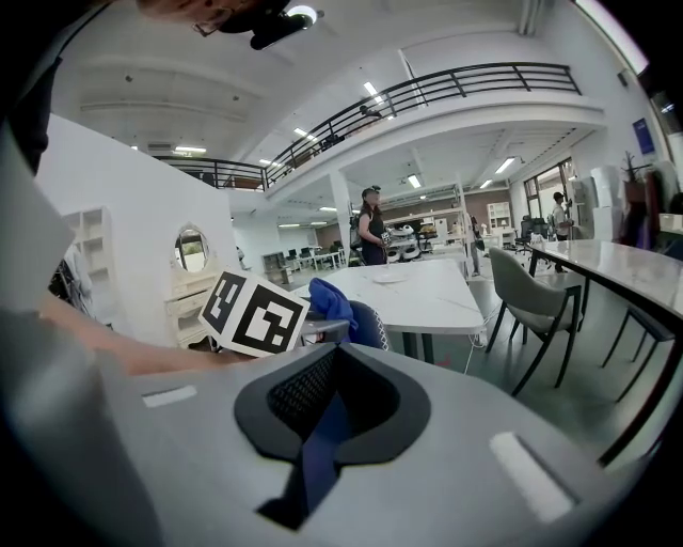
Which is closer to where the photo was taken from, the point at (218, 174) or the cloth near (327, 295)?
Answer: the cloth near (327, 295)
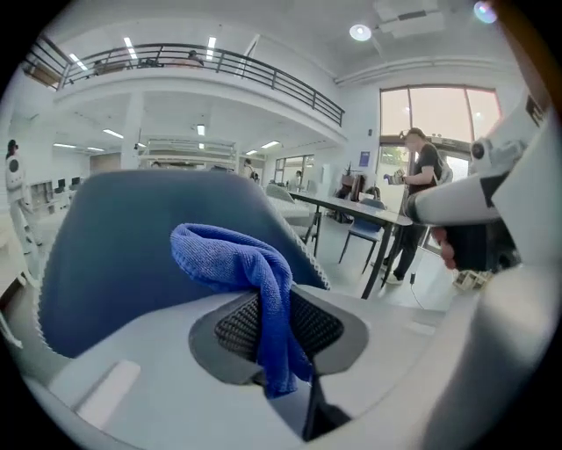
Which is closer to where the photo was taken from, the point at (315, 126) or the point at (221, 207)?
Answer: the point at (221, 207)
